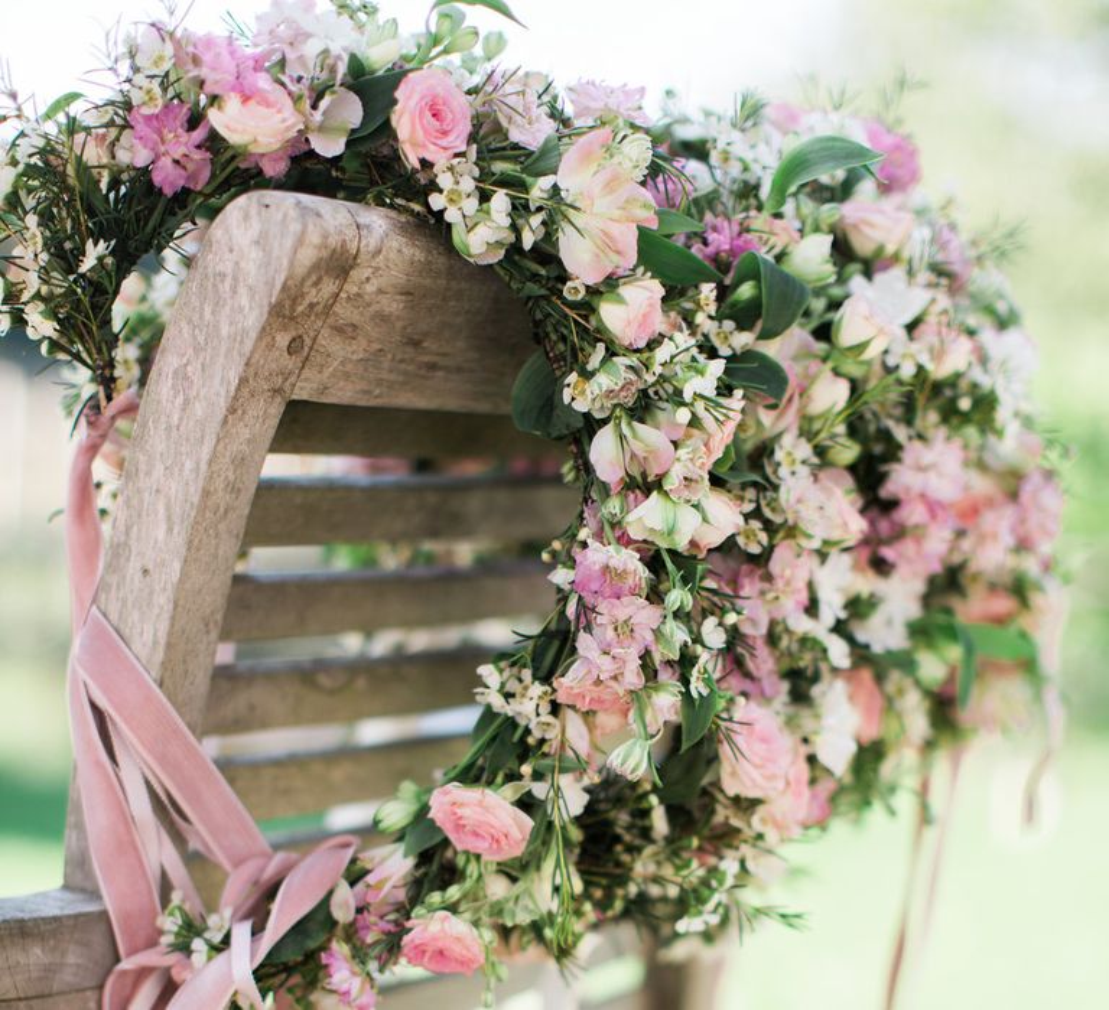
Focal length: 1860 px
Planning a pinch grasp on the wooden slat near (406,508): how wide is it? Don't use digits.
four centimetres
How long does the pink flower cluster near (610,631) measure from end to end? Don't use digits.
eight centimetres
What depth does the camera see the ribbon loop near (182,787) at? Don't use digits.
ninety-one centimetres
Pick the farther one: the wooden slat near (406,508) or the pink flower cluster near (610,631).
the wooden slat
